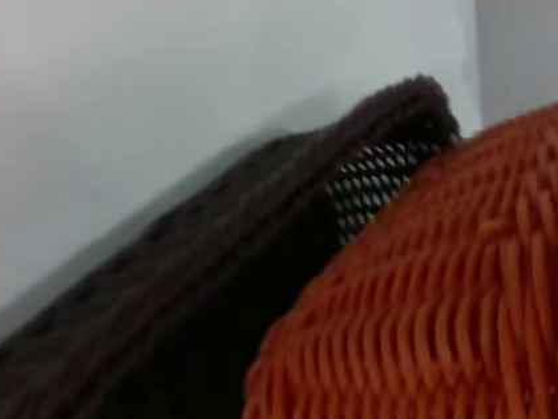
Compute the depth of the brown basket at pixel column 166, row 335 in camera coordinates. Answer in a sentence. From where the picture was taken, the brown basket at pixel column 166, row 335 is about 0.250 meters away.
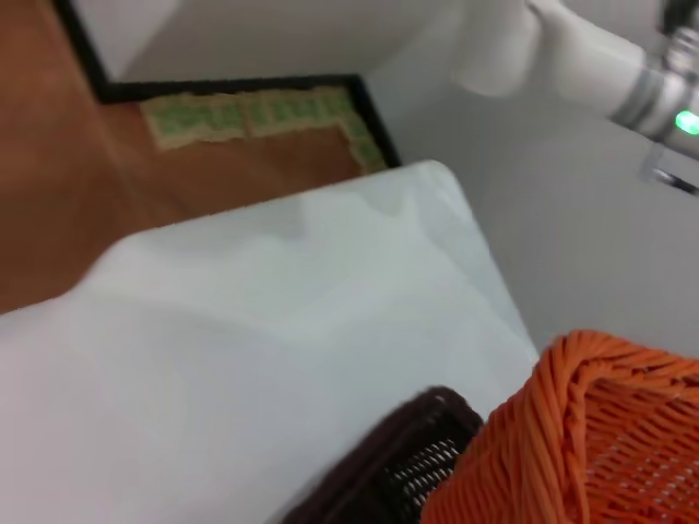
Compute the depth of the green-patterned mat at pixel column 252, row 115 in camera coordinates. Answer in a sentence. From where the picture was taken, the green-patterned mat at pixel column 252, row 115 is about 1.566 meters away.
